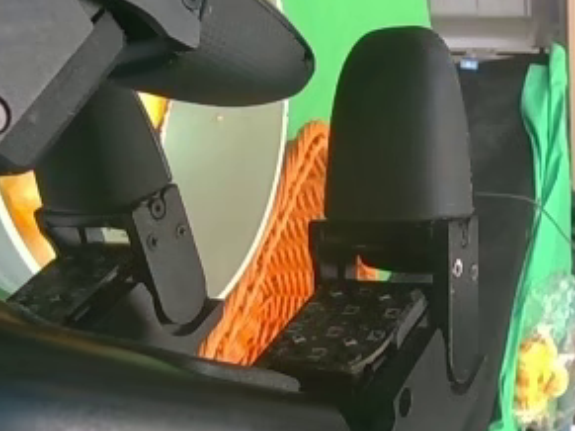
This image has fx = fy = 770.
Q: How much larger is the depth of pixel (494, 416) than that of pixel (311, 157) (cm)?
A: approximately 56.5 cm
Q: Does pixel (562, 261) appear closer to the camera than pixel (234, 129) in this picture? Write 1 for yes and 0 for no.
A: 0
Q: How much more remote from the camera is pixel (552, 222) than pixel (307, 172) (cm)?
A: approximately 82.6 cm
